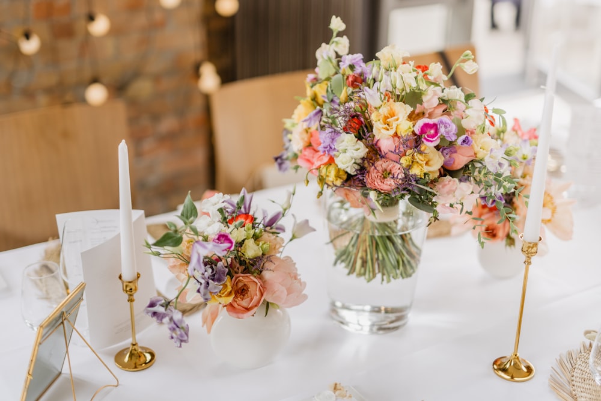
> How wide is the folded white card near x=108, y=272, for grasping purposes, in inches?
about 4.4 in
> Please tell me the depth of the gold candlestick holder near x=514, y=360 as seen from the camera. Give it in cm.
about 144.5 cm
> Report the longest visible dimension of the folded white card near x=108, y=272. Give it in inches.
about 7.1 in
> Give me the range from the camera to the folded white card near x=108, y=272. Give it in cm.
about 141.8 cm
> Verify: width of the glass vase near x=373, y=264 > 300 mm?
no
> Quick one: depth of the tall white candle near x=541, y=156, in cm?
about 135.3 cm
